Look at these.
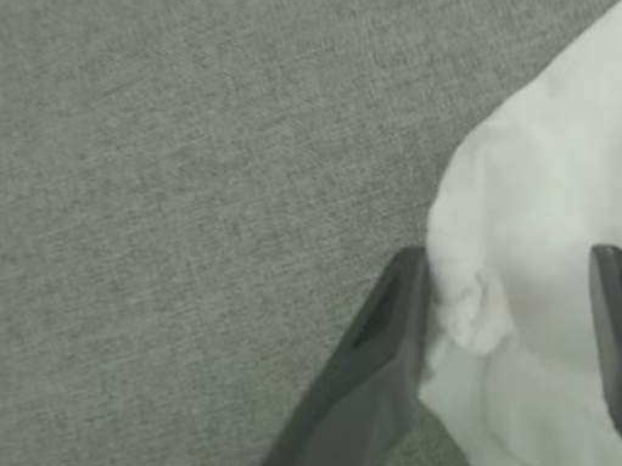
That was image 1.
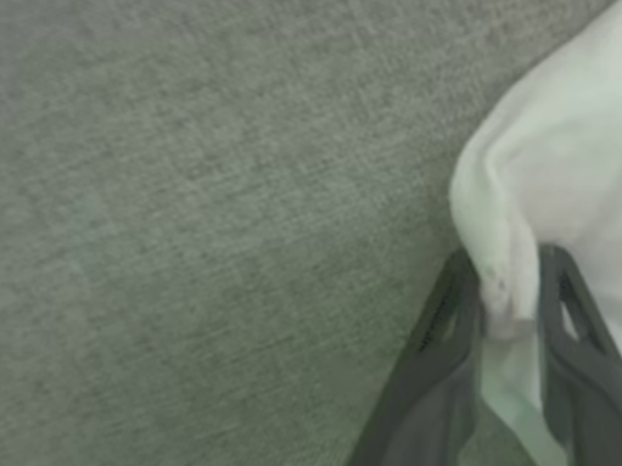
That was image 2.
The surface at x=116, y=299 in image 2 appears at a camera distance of 9.2cm.
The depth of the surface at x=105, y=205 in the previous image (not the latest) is 14.8cm.
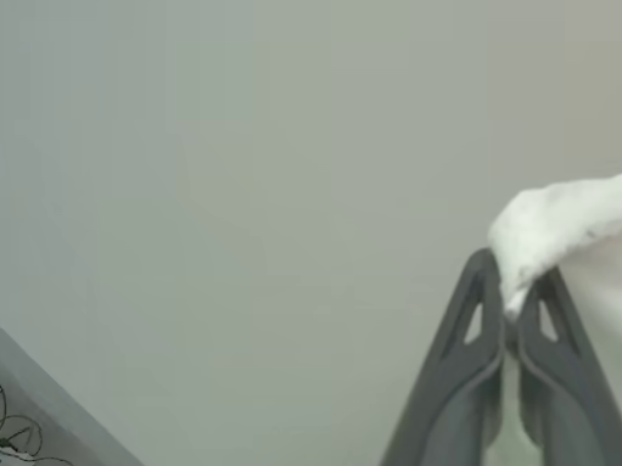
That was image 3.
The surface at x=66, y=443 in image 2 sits 10.2cm from the camera.
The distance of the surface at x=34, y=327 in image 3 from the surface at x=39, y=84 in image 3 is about 18.3cm.
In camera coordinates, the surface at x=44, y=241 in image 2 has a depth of 9.2cm.
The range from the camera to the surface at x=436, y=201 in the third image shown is 43.5cm.
